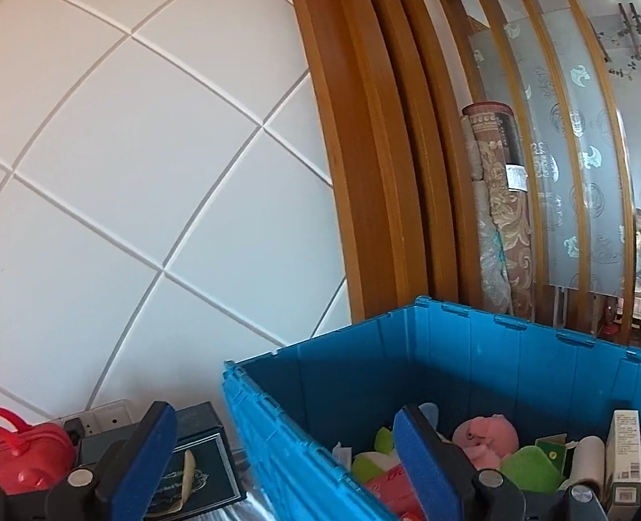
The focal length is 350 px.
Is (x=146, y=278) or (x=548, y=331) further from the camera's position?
(x=146, y=278)

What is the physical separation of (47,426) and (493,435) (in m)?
0.749

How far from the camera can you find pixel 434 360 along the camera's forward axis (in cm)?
61.7

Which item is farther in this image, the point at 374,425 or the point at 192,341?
the point at 192,341

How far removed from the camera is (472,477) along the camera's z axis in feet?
0.229

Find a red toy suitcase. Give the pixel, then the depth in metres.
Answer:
(6, 459), 0.313 metres

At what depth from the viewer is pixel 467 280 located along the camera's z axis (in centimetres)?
103.3

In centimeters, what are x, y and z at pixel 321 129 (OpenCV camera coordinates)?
(1.0, -35.5, 90.1)

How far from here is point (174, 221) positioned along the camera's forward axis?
2.318 feet

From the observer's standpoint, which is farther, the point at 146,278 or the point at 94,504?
the point at 146,278

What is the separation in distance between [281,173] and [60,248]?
1.763 ft

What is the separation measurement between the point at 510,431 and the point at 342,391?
294 mm

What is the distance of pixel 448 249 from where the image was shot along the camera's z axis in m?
0.962

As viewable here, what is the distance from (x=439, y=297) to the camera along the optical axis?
3.161 feet

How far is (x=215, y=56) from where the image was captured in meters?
0.735

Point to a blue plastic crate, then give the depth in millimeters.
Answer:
(528,344), 446 millimeters

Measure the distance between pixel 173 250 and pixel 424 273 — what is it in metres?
0.626

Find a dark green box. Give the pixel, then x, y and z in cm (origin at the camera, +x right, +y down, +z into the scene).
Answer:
(192, 470), at (-20.7, 34.3, 47.1)

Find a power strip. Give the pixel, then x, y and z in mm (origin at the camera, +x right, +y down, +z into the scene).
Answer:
(101, 416), at (-480, 331, 601)

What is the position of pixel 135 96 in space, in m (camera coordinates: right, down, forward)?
(-0.394, -0.388, 0.642)

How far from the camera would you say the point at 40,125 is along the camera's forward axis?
0.528m
